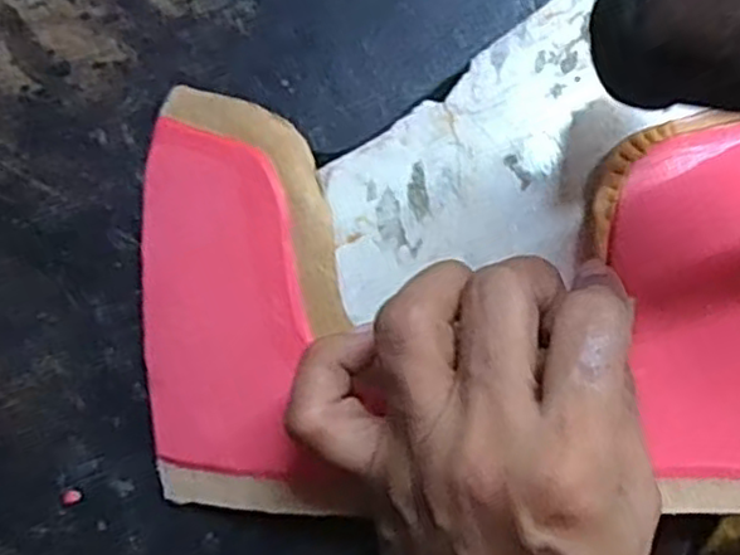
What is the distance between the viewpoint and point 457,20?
299mm

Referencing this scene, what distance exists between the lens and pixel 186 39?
31.2cm

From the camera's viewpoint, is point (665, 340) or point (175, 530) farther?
point (175, 530)

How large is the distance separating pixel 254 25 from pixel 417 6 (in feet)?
0.20

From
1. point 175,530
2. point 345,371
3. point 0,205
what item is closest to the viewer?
point 345,371

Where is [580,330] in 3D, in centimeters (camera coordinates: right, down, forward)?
(5.4, 1.4, 20.0)

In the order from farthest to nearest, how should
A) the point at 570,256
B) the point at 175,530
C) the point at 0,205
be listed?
1. the point at 0,205
2. the point at 175,530
3. the point at 570,256

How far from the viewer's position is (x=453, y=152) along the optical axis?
26.8cm

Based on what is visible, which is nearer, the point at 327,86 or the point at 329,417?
the point at 329,417

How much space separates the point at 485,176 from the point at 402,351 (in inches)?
3.28

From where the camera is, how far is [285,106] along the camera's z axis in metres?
0.30

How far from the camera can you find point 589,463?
7.47 inches

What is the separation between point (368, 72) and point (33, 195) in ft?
0.41

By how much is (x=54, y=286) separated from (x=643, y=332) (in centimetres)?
20.0

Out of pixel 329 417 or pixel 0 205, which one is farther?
pixel 0 205

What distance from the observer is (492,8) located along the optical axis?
297mm

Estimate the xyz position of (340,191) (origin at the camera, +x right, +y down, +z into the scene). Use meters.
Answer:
(-0.008, -0.029, 0.271)

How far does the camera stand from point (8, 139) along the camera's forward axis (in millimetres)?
314

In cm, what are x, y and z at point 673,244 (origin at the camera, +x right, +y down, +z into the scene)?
(9.8, -1.0, 24.7)

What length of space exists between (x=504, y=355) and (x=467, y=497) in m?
0.04

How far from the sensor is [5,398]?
0.981 feet

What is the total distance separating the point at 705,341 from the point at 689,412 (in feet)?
0.07

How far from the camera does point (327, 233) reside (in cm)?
26.6
